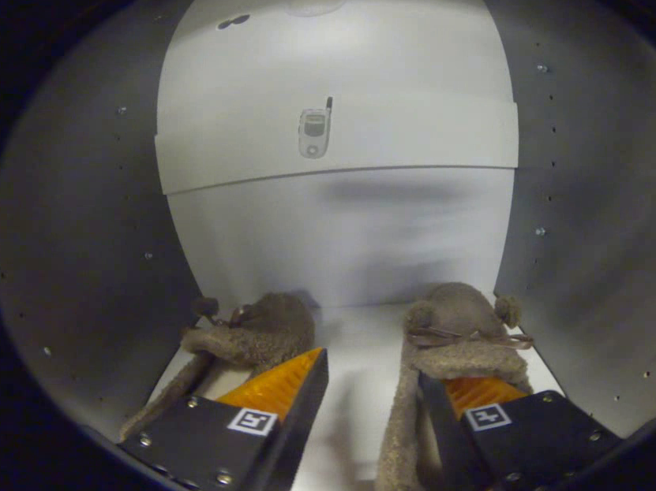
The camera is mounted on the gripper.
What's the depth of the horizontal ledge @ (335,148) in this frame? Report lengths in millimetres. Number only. 190
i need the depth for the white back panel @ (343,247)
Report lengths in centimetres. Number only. 23.0
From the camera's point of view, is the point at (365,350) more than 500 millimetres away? No
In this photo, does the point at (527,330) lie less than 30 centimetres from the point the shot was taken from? Yes
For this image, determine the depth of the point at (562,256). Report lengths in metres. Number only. 0.126
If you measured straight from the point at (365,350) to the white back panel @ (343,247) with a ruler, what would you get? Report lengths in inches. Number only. 4.2
